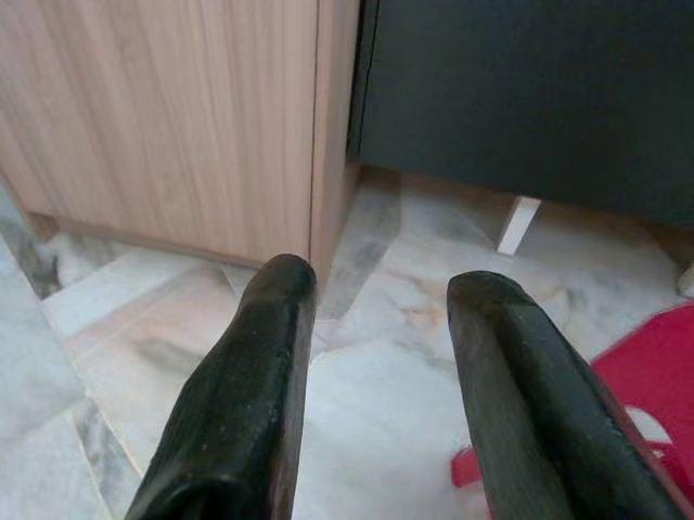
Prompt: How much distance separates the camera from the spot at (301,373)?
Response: 8 cm

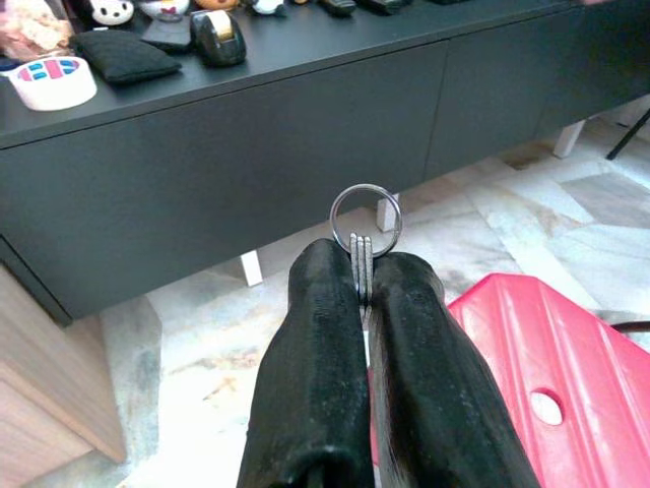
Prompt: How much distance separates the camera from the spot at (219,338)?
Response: 95 cm

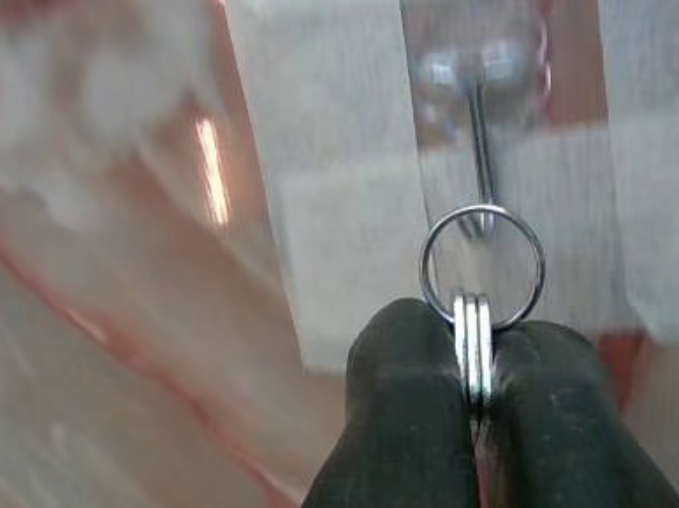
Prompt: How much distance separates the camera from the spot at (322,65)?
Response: 12 cm

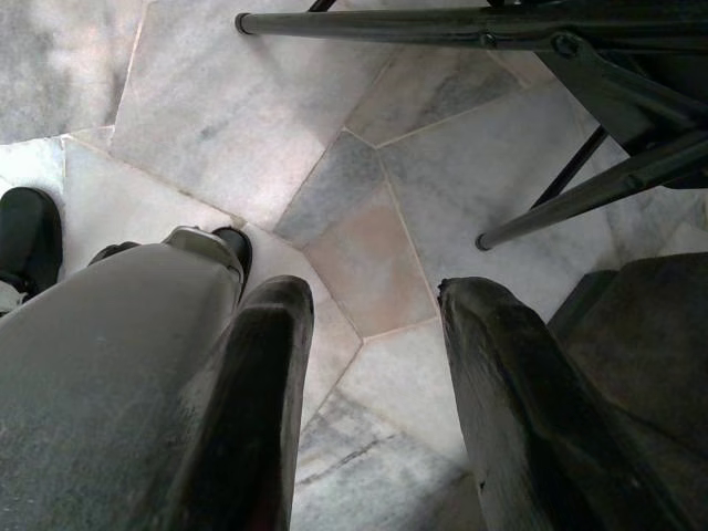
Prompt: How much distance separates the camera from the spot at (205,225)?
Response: 61 cm

